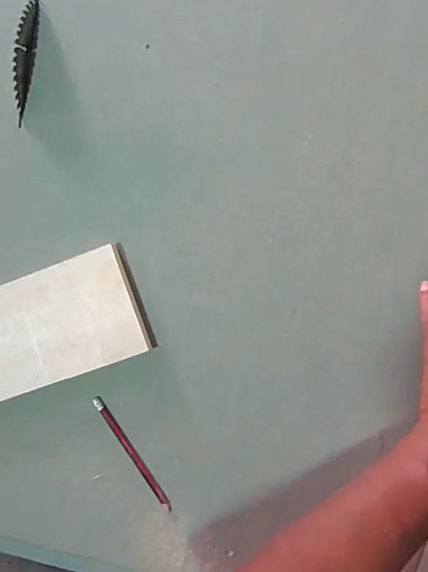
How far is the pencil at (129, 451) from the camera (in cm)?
50.1
